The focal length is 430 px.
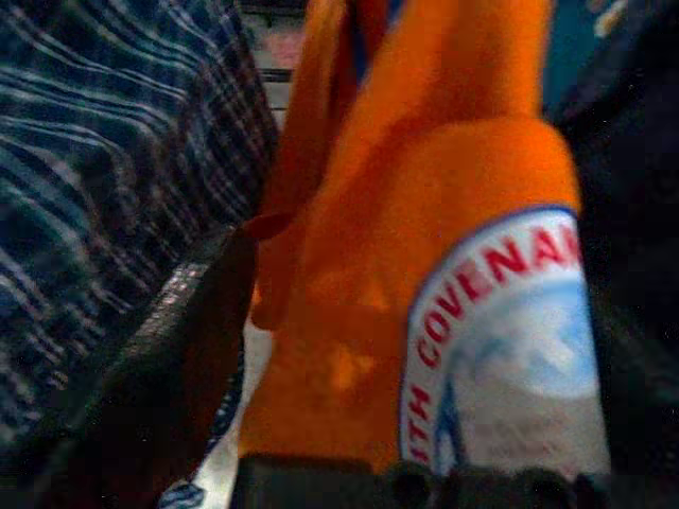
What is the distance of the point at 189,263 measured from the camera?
7.6 cm

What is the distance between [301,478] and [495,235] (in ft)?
0.146

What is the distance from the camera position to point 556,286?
6.4 centimetres

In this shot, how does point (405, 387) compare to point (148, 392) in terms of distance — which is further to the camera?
point (405, 387)

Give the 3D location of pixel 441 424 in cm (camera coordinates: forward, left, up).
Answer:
(7.2, -1.7, -3.0)

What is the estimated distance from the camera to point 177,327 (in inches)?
2.55

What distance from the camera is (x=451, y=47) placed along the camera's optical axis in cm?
9.2

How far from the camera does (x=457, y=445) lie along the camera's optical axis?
2.73 inches

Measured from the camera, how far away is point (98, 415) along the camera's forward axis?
0.182 feet

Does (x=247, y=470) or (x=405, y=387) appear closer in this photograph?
(x=247, y=470)

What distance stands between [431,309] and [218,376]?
0.042 m

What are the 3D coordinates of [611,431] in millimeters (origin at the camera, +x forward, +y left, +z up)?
(66, -42, -28)

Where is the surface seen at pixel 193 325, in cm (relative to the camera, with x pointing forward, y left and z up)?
(6.7, 2.3, -1.2)

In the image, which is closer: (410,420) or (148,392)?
(148,392)

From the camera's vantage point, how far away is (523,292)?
64mm

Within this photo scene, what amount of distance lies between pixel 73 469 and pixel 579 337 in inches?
2.82

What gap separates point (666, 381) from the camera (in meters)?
0.061

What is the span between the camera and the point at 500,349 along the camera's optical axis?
0.211 ft

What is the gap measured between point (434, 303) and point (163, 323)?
4.4cm

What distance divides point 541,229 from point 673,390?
0.094 feet
